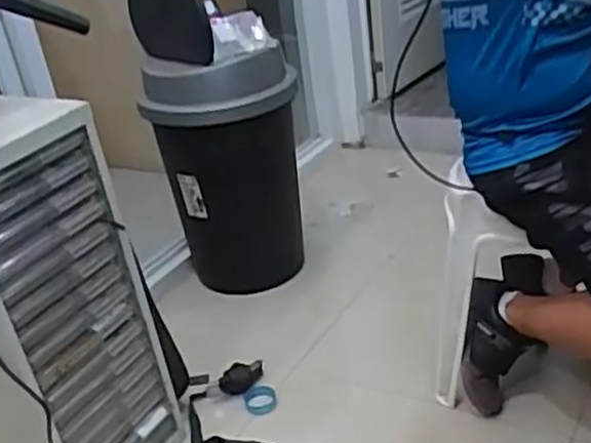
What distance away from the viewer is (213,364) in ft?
6.13

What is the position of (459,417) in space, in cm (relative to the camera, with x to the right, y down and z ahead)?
(32.2, 38.6, 145.5)

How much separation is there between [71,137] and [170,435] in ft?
2.03

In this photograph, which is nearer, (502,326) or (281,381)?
(502,326)

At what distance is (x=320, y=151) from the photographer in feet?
9.16

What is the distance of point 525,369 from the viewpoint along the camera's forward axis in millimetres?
1566

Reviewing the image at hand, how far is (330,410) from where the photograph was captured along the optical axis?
1.54 m

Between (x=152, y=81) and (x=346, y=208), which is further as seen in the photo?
(x=346, y=208)

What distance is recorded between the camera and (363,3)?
7.199ft

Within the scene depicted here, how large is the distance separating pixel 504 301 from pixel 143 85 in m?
1.03

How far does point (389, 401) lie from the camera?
1554 millimetres

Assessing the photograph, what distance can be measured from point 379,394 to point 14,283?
0.77m

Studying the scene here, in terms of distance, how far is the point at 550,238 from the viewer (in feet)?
3.94

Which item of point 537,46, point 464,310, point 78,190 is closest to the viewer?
point 537,46

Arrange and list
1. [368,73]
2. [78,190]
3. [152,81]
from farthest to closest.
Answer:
[368,73], [152,81], [78,190]

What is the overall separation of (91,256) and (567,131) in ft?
2.56

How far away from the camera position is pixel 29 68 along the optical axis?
154.5 centimetres

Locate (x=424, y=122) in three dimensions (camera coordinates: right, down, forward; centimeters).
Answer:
(44.6, -33.8, 264.4)

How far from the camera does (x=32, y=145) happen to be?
1.16 metres

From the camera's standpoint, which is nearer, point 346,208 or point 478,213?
point 478,213

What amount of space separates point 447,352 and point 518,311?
0.614ft

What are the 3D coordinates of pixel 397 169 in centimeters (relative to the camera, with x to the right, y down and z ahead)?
(33.8, -16.8, 251.9)

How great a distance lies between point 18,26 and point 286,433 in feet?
3.01
